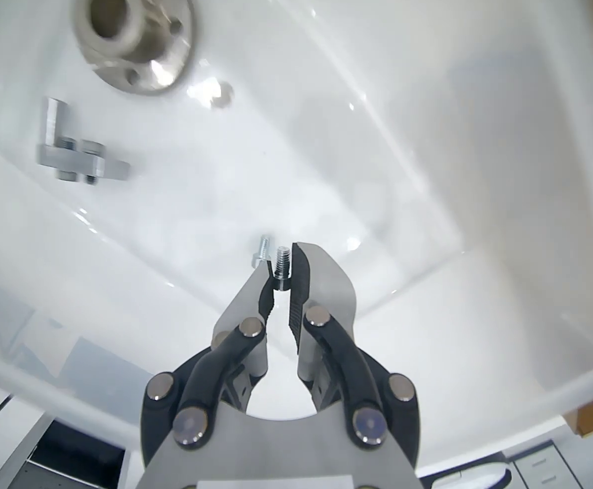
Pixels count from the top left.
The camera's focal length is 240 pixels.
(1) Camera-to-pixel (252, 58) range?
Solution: 11.5 centimetres
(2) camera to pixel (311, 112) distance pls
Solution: 12.7 centimetres
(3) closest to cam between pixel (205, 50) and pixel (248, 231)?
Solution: pixel (205, 50)
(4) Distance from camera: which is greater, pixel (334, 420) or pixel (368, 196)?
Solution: pixel (368, 196)
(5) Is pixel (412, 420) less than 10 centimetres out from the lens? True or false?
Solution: true
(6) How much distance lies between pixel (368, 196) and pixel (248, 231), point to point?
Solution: 8.2 centimetres
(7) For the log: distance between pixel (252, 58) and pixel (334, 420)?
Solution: 15.0 centimetres
